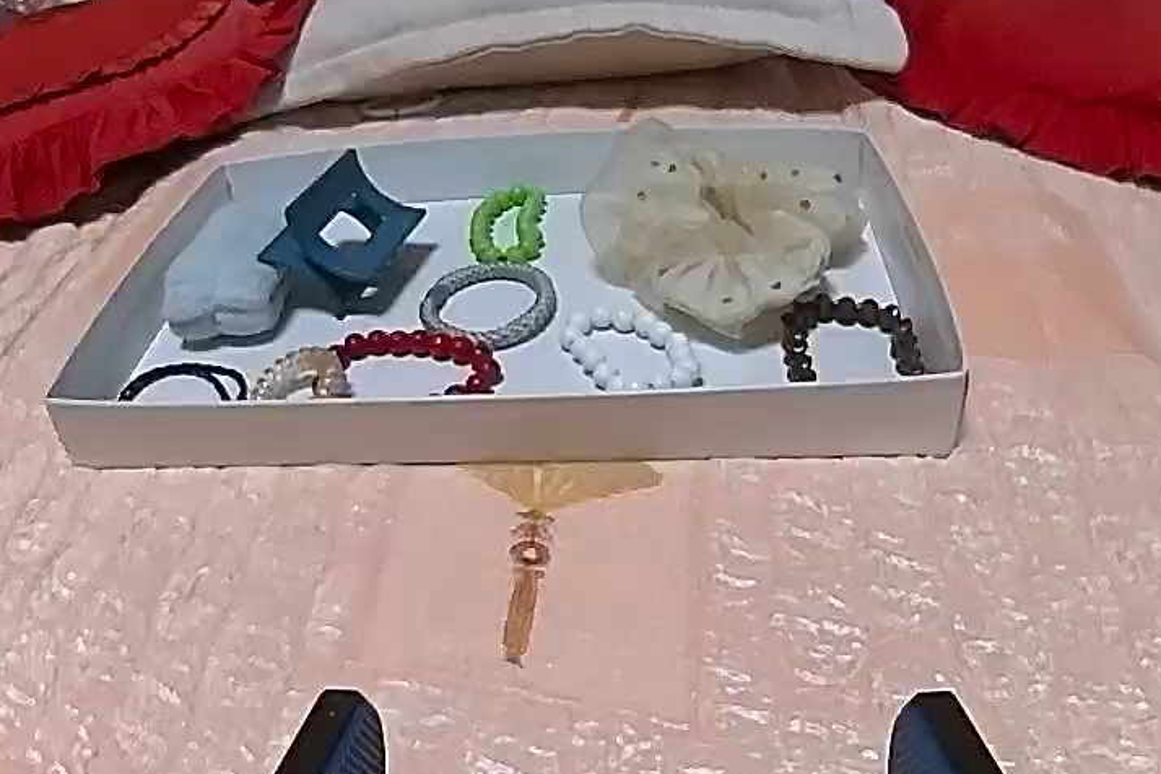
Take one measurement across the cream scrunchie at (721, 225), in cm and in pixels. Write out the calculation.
True size ≈ 11.1 cm
Edge pixels: (583, 206), (841, 268)
Size in pixels = sqrt((841 - 583)^2 + (268 - 206)^2) = 265 px
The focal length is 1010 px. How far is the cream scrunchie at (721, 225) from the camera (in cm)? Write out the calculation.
Depth = focal length * true size / size in pixels = 1010 * 11.1 / 265 = 42.3 cm
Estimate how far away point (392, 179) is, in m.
0.498
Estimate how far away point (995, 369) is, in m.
0.371
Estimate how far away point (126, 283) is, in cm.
40.2
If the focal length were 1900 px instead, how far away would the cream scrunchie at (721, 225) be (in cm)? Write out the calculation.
Depth = focal length * true size / size in pixels = 1900 * 11.1 / 265 = 79.6 cm
